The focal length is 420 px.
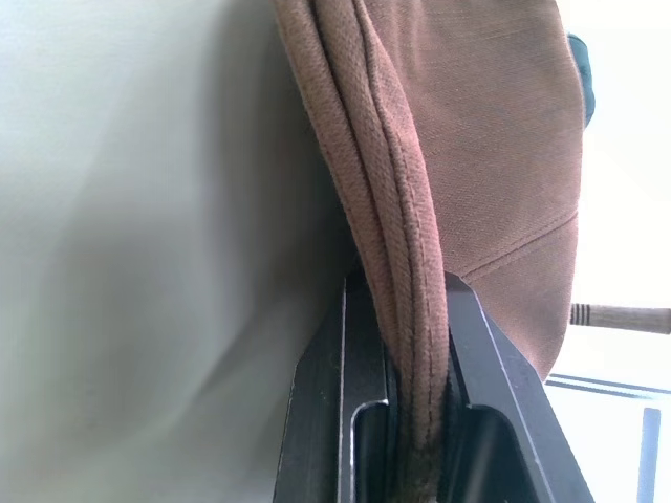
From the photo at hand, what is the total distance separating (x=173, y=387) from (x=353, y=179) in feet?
0.165

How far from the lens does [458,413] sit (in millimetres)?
56

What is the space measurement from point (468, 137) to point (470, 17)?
40 mm

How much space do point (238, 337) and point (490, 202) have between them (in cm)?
7.4

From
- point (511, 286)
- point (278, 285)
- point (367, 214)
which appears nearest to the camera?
point (367, 214)

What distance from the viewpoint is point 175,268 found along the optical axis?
0.075 metres

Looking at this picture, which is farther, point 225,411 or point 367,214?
point 225,411

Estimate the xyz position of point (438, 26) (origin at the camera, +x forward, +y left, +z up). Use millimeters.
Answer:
(114, -30, 63)

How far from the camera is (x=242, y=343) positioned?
0.083 metres

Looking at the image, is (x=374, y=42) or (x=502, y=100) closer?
(x=374, y=42)

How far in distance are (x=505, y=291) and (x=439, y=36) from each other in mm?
74

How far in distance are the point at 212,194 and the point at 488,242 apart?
7.1 cm

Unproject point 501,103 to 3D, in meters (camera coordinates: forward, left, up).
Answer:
(0.119, -0.050, 0.043)

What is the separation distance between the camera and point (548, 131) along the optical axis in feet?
0.421

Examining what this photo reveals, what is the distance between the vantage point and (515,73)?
12.4 centimetres

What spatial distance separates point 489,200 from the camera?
11.0 centimetres

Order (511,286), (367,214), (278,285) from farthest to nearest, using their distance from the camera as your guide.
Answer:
(511,286) > (278,285) > (367,214)

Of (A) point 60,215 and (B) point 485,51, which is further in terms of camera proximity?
(B) point 485,51

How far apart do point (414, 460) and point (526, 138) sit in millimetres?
100

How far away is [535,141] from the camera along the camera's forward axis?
124 mm

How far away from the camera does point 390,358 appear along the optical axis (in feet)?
0.204

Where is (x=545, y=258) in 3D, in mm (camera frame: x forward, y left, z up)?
(124, -65, -2)

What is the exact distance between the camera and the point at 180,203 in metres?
0.075
